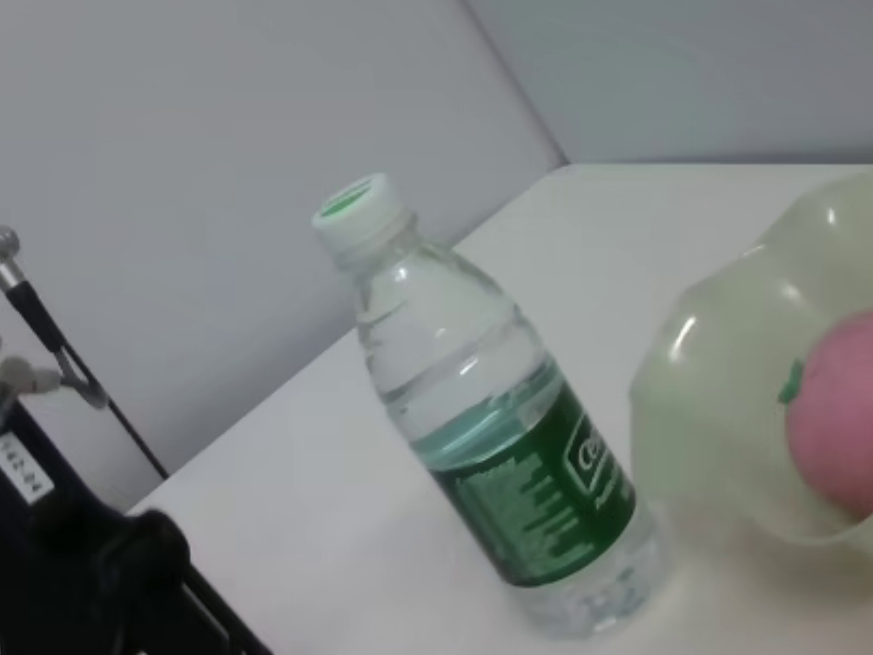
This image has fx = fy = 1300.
Edge to edge, how wide is the bottle? Measure in cm. Format: JSON

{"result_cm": 5.7}

Please estimate the real-world length of the bottle, taking its longest visible dimension. Measure in cm. Format: JSON

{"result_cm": 18.1}

How far is the bottle from where the picture was taken? Measure in cm. Format: JSON

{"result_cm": 44.3}

